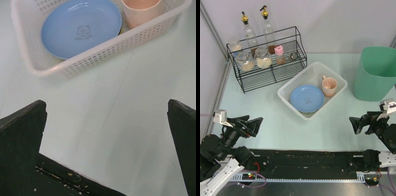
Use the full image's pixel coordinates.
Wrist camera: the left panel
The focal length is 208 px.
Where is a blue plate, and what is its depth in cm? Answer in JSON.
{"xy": [80, 24], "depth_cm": 52.3}
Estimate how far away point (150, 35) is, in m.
0.460
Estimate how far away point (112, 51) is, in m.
0.445
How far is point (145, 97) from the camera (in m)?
0.432
